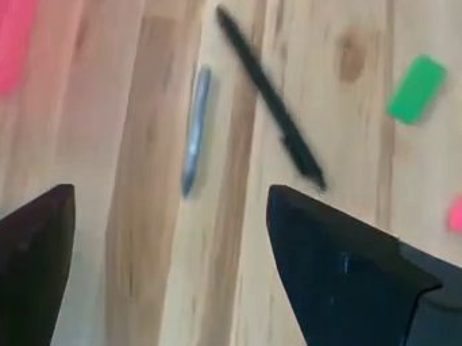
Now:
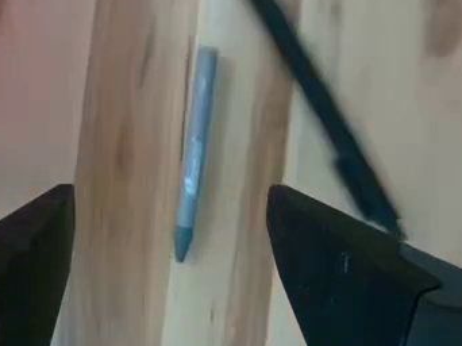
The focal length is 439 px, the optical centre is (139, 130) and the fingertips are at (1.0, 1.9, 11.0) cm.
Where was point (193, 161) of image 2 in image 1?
[195, 133]
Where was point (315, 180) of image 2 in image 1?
[271, 150]
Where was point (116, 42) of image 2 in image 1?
[149, 63]
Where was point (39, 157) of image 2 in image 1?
[99, 132]
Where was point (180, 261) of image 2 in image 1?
[185, 197]
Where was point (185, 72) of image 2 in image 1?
[191, 83]
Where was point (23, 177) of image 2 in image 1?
[88, 145]
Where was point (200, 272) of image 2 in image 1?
[198, 206]
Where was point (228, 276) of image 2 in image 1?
[217, 208]
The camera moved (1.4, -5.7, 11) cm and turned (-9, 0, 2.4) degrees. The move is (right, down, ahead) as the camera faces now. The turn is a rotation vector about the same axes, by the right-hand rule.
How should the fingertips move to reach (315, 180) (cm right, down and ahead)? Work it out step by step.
In image 1: (271, 150)
Lens distortion: small
With the camera's turn undone = (271, 150) rotated by (9, 0, -2.4) degrees = (271, 75)
Disparity in y = 75 − 180 = -105 px
Pixels from centre = 75 − 130 = -55 px
Depth = (focal length × move down − pixels from centre × move ahead) / disparity = (439 × (-5.7) − (-55) × 11) / (-105) = (-2502.3 − (-605)) / (-105) = -1897.3 / (-105) = 18.1 cm
Right of the camera = (x − centre x) × depth / focal length = (315 − 139) × 18.1 / 439 = 7.3 cm
Down from the camera = (y − centre y) × depth / focal length = (180 − 130) × 18.1 / 439 = 2.1 cm
From the fingertips = (right, down, depth) − fingertips = (7.3, 2.1, 18.1) − (1.0, 1.9, 11.0) = (6.3, 0.2, 7.1) cm
Is that point where the fingertips would close? no
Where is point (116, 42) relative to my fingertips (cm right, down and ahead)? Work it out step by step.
In image 1: (149, 63)
Lens distortion: small
With the camera's turn undone = (149, 63) rotated by (9, 0, -2.4) degrees = (145, -10)
Disparity in y = -10 − 42 = -52 px
Pixels from centre = -10 − 130 = -140 px
Depth = (focal length × move down − pixels from centre × move ahead) / disparity = (439 × (-5.7) − (-140) × 11) / (-52) = (-2502.3 − (-1540)) / (-52) = -962.3 / (-52) = 18.5 cm
Right of the camera = (x − centre x) × depth / focal length = (116 − 139) × 18.5 / 439 = -1.0 cm
Down from the camera = (y − centre y) × depth / focal length = (42 − 130) × 18.5 / 439 = -3.7 cm
From the fingertips = (right, down, depth) − fingertips = (-1.0, -3.7, 18.5) − (1.0, 1.9, 11.0) = (-2.0, -5.6, 7.5) cm
Is that point where the fingertips would close? no
